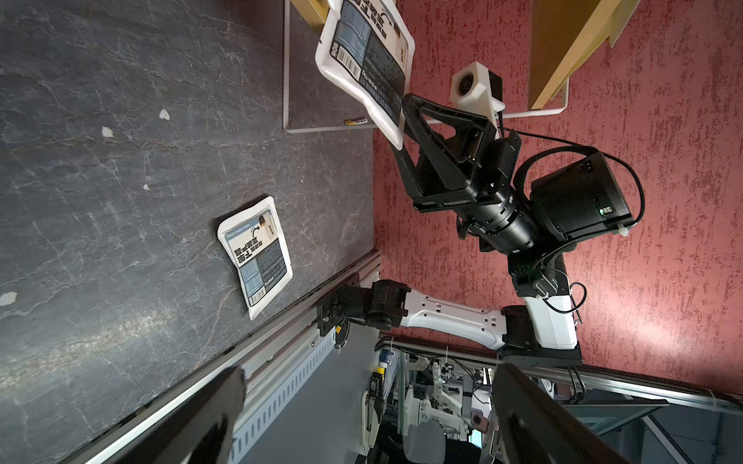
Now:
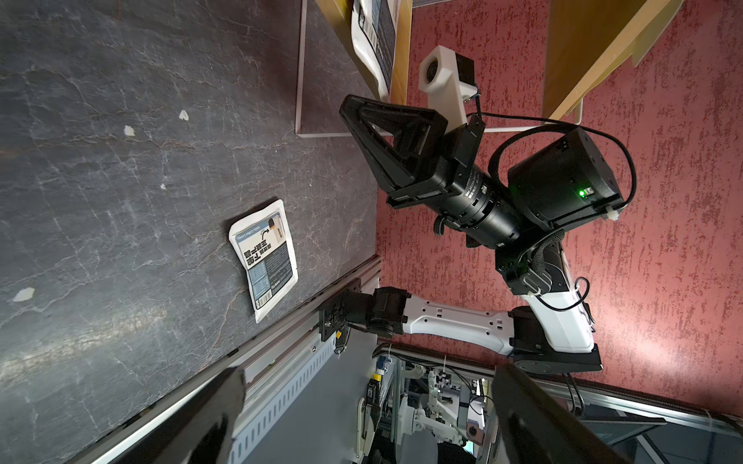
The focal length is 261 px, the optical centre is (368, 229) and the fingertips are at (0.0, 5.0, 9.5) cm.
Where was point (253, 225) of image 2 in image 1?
[243, 223]
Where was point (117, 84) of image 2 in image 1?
[91, 85]
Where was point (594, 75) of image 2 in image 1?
[574, 56]
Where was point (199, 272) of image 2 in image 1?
[188, 272]
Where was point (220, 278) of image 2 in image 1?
[211, 277]
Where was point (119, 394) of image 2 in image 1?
[112, 394]
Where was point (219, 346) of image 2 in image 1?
[213, 344]
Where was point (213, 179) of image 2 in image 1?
[199, 178]
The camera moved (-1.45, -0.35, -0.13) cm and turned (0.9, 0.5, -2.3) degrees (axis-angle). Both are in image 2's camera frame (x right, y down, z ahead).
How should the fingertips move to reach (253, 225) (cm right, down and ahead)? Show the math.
In image 1: (243, 223)
Lens distortion: small
Corrected for the turn = (243, 223) rotated by (-0.9, -0.5, 2.3) degrees = (240, 222)
Disparity in x = 240 - 253 = -13 px
Pixels from centre = 240 - 368 = -128 px
Depth = (focal length * move right - pixels from centre * move ahead) / disparity = (261 * (-1.45) - (-128) * (-0.13)) / (-13) = (-378.45 - 16.64) / (-13) = -395.09 / (-13) = 30.4 cm
Right of the camera = (x - centre x) * depth / focal length = (253 - 368) * 30.4 / 261 = -13.4 cm
Down from the camera = (y - centre y) * depth / focal length = (225 - 229) * 30.4 / 261 = -0.5 cm
Offset = (right, down, depth) - fingertips = (-13.4, -0.5, 30.4) - (0.0, 5.0, 9.5) = (-13.4, -5.5, 20.9) cm
Between the fingers? no
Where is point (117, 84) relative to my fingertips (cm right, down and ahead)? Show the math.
In image 1: (91, 85)
Lens distortion: small
Corrected for the turn = (91, 85) rotated by (-0.9, -0.5, 2.3) degrees = (95, 78)
Disparity in x = 95 - 117 = -22 px
Pixels from centre = 95 - 368 = -273 px
Depth = (focal length * move right - pixels from centre * move ahead) / disparity = (261 * (-1.45) - (-273) * (-0.13)) / (-22) = (-378.45 - 35.49) / (-22) = -413.94 / (-22) = 18.8 cm
Right of the camera: about -18.2 cm
Down from the camera: about -9.9 cm
Offset = (right, down, depth) - fingertips = (-18.2, -9.9, 18.8) - (0.0, 5.0, 9.5) = (-18.2, -14.9, 9.3) cm
Between the fingers? no
